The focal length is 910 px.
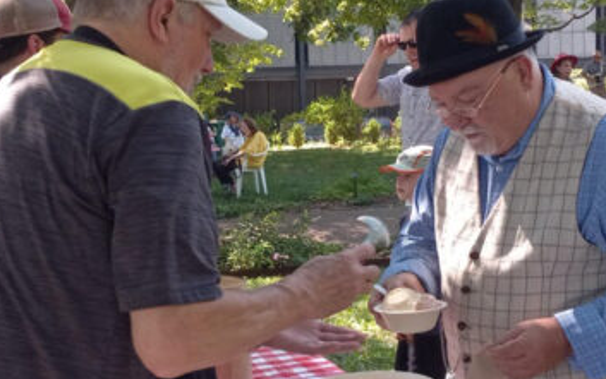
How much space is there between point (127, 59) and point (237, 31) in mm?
329

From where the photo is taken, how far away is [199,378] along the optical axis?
1482mm

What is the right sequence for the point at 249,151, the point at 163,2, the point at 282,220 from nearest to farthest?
the point at 163,2, the point at 282,220, the point at 249,151

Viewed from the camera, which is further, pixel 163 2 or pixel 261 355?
pixel 261 355

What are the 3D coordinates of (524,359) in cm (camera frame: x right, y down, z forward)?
(44, 34, 179)

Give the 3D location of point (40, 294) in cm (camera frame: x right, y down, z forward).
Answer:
(-37, 15, 127)

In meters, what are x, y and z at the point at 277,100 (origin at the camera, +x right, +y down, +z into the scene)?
(-0.95, -3.28, 33.57)

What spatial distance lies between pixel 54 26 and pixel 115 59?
2.20 meters

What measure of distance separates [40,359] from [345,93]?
83.4 ft

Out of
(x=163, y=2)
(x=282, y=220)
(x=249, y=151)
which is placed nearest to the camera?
(x=163, y=2)

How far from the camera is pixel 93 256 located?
128cm

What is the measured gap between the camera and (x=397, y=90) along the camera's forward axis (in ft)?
19.8

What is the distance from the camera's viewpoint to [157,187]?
124 cm

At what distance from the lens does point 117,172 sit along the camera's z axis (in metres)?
1.26

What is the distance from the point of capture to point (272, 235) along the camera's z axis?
908 centimetres

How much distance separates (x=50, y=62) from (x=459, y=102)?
95 cm

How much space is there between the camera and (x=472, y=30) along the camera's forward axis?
6.27 ft

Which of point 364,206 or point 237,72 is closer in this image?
point 364,206

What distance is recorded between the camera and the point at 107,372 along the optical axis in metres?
1.29

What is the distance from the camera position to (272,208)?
42.5 feet

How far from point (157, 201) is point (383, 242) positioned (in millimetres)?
2086

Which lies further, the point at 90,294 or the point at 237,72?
the point at 237,72

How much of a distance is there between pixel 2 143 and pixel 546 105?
1175mm
